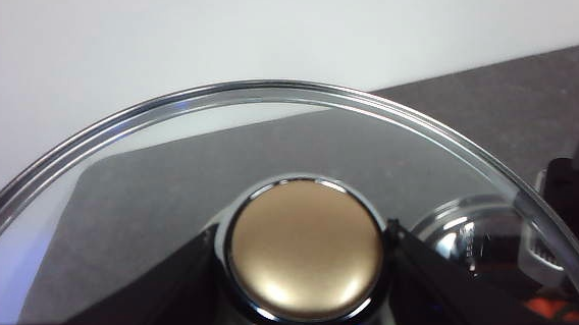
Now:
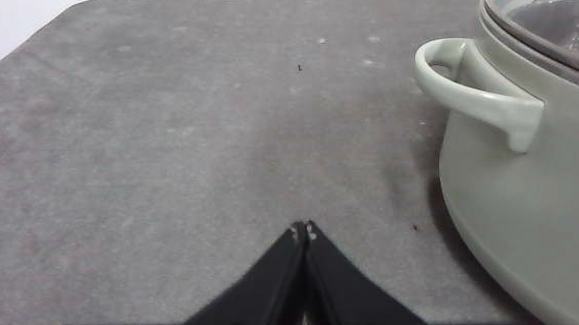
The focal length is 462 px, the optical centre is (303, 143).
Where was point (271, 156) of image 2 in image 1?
out of view
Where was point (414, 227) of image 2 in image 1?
out of view
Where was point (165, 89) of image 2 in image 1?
hidden
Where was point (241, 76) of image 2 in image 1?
hidden
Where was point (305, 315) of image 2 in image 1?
on the gripper
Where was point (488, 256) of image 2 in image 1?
out of view
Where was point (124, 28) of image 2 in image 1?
[136, 201]
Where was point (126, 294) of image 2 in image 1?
out of view
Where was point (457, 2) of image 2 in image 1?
hidden
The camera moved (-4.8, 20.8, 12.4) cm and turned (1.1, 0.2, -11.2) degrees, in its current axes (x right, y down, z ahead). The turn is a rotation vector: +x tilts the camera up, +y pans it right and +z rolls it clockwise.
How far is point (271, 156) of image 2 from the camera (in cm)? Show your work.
Match in image 1: out of view, so can't triangulate
Depth ≈ 36.6 cm
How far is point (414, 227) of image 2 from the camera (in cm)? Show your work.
Match in image 1: out of view, so can't triangulate
Depth ≈ 29.9 cm
